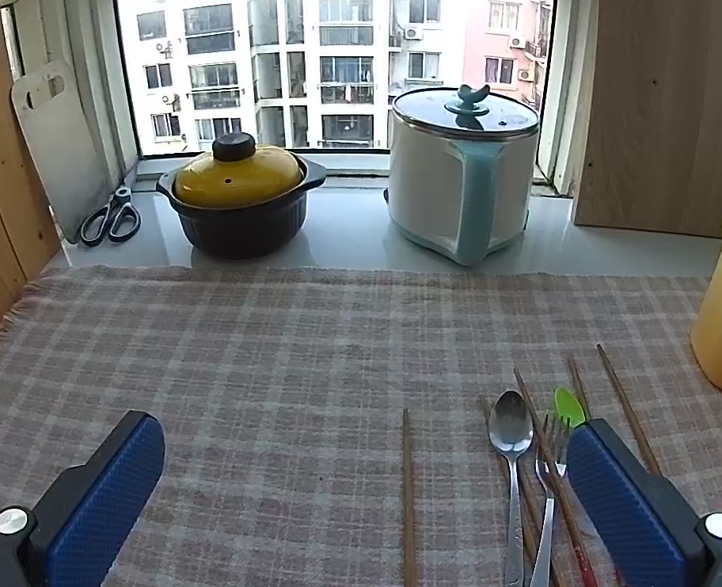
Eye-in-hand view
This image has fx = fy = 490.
So how far away from us is the chopstick seen at x=408, y=554 in this picture? (in mm) Number only.

283

How far does the surface at x=297, y=309 lie from the point of view of this shot? (in mm) Number only.

473

Depth to the surface at x=467, y=577, please. (in mm) Number only.

268

Given 200mm, is the surface at x=507, y=401 nearer the camera than that?

No.

The surface at x=24, y=219 or the surface at x=682, y=429: which one is nearer the camera?

surface at x=682, y=429

Quick one: depth of the surface at x=423, y=332? (in mm) Number only.

448

Find the depth of the surface at x=47, y=274. (in mm) Number only.

520

